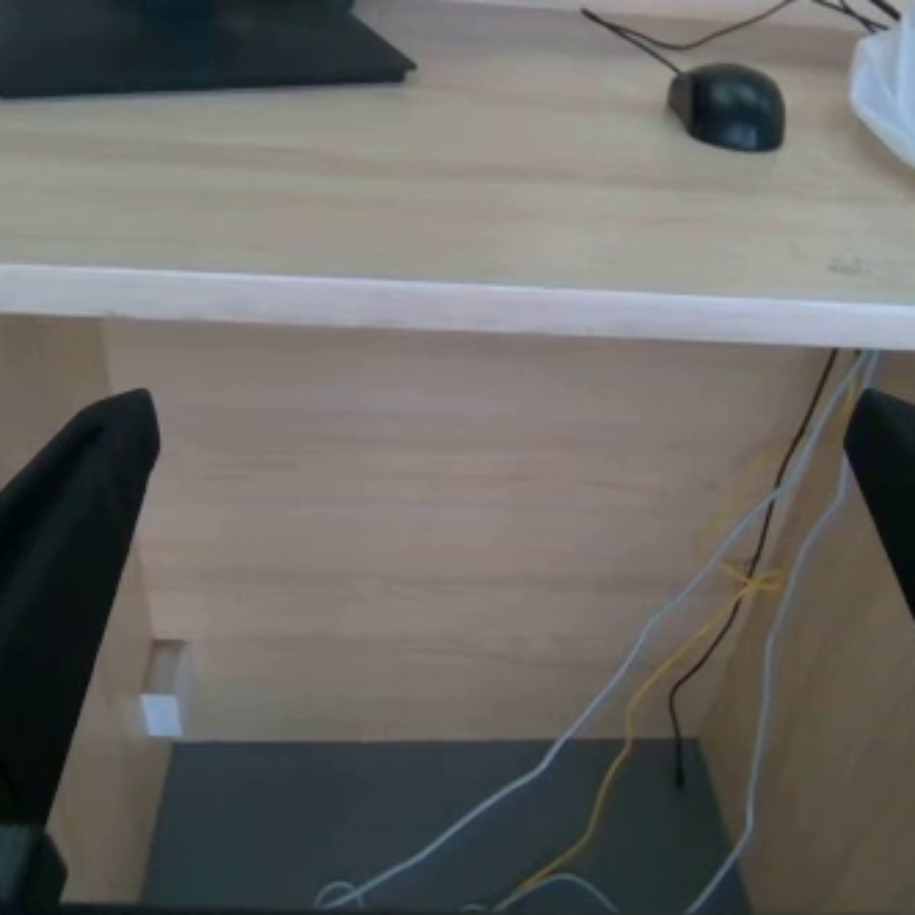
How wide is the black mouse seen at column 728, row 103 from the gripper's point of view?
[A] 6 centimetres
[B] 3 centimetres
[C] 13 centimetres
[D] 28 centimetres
A
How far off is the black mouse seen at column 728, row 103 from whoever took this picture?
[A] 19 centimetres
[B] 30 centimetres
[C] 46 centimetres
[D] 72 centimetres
C
